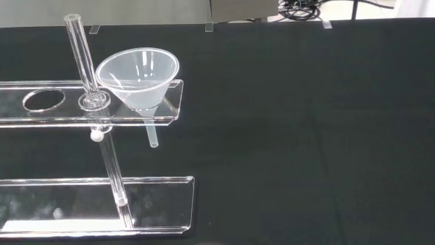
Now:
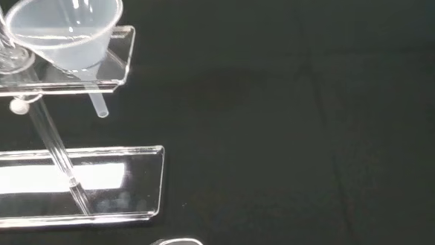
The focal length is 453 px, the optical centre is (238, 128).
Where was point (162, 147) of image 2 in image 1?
[193, 178]
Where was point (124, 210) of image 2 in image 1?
[163, 225]
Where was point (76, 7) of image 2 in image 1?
[144, 65]
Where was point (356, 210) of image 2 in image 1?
[351, 230]
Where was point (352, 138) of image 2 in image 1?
[348, 174]
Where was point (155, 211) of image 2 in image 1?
[188, 226]
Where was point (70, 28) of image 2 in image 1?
[139, 80]
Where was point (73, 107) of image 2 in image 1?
[121, 145]
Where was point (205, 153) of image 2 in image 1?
[228, 183]
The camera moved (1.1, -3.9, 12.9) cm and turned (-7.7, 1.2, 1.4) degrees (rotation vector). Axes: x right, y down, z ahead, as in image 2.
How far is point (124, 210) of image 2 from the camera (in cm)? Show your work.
Match in image 1: (163, 225)
Lens distortion: small
Corrected for the turn = (163, 225) rotated by (7.7, -1.2, -1.4) degrees = (156, 165)
Parallax in y = 165 - 210 = -45 px
Pixels from centre = 165 - 128 = 37 px
Depth = (focal length * move down - pixels from centre * move ahead) / parallax = (453 * (-3.9) - 37 * 12.9) / (-45) = (-1766.7 - 477.3) / (-45) = -2244 / (-45) = 49.9 cm
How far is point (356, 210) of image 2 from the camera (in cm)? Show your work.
Match in image 1: (351, 230)
Lens distortion: small
Corrected for the turn = (351, 230) rotated by (7.7, -1.2, -1.4) degrees = (340, 165)
Parallax in y = 165 - 210 = -45 px
Pixels from centre = 165 - 128 = 37 px
Depth = (focal length * move down - pixels from centre * move ahead) / parallax = (453 * (-3.9) - 37 * 12.9) / (-45) = (-1766.7 - 477.3) / (-45) = -2244 / (-45) = 49.9 cm
